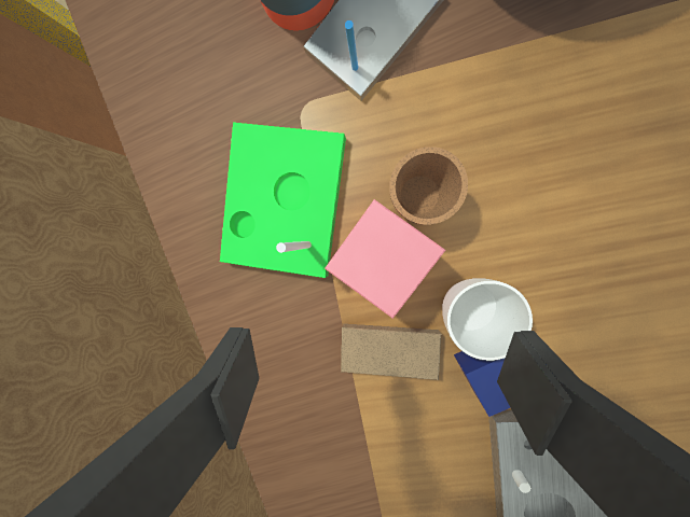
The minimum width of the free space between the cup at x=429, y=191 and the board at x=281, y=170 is 1.6 inches.
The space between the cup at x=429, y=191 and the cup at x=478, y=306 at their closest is 1.6 inches.
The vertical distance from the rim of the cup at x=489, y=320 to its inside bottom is 1.4 inches.
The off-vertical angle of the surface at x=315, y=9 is 1 deg.
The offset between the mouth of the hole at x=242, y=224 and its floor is 0.3 inches.
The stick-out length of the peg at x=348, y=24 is 1.6 inches.
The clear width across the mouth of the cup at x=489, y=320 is 1.8 inches.
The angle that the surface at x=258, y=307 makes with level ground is 0 deg.
